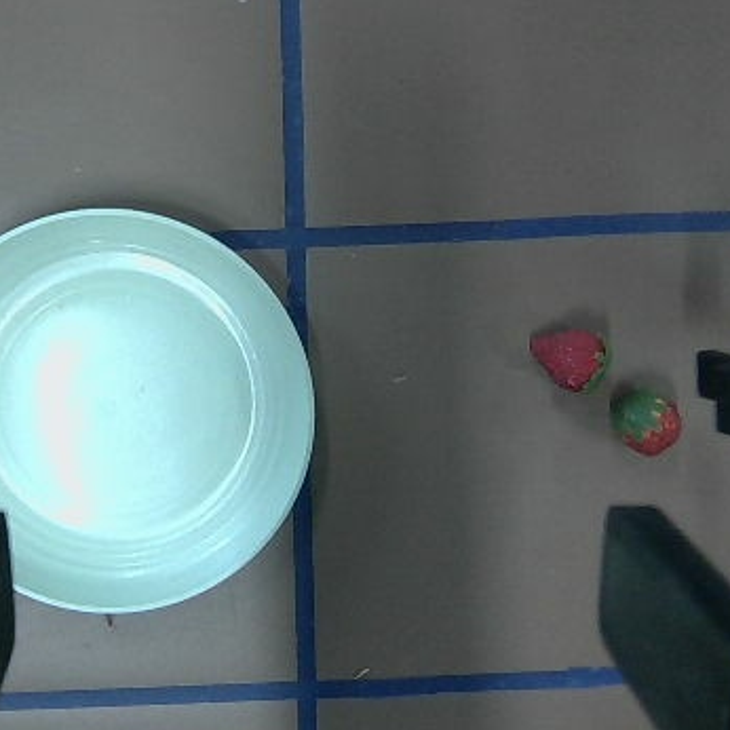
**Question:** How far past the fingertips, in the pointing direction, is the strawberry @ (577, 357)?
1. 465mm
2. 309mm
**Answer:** 2.

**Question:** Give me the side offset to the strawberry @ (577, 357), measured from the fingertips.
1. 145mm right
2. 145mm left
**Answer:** 1.

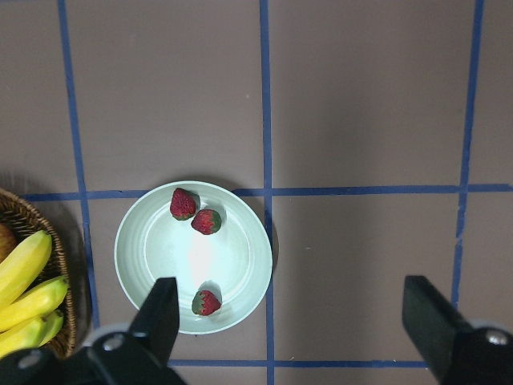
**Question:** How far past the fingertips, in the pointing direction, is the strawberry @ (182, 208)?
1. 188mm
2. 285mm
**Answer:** 2.

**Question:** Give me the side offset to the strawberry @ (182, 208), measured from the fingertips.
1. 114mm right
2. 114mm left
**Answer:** 2.

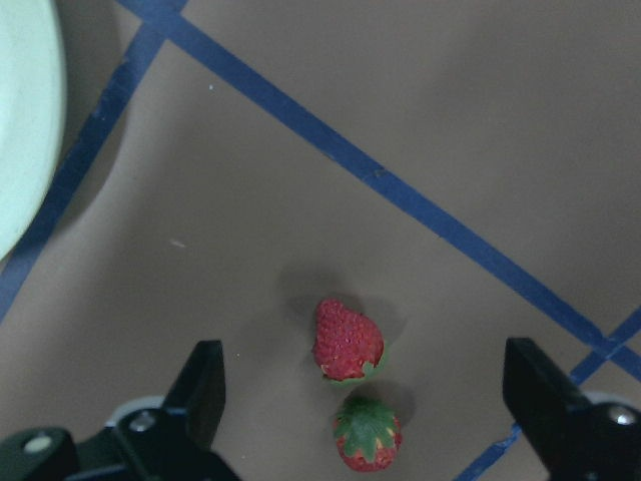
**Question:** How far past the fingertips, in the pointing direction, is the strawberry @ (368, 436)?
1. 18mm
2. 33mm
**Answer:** 2.

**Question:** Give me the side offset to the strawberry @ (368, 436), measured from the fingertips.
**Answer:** 5mm right

